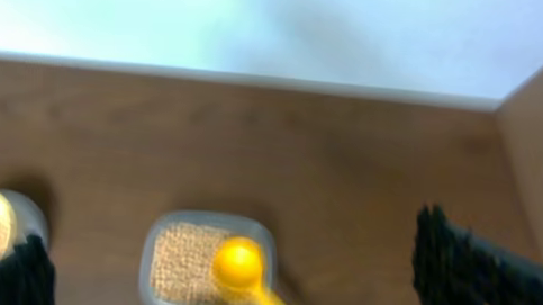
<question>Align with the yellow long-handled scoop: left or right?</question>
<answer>right</answer>
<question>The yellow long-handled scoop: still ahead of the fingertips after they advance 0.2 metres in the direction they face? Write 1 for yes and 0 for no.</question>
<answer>1</answer>
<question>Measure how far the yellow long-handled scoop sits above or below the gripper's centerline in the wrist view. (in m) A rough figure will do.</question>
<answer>0.28 down</answer>
